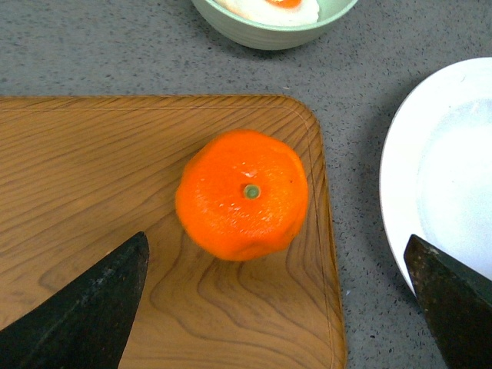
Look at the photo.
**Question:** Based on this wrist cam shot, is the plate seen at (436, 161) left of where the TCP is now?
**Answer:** No.

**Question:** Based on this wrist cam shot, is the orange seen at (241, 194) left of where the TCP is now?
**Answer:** Yes.

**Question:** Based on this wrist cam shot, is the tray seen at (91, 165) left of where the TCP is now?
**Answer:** Yes.

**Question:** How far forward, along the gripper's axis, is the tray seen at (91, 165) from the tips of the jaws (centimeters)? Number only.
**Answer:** 10.2

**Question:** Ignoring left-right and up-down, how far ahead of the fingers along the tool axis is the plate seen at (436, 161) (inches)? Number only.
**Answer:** 5.6

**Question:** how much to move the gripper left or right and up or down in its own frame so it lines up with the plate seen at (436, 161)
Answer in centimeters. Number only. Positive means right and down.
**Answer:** [14.1, 3.5]

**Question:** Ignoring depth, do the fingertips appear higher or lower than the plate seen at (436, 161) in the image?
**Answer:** Lower.

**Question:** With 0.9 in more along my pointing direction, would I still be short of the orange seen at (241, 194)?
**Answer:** Yes.

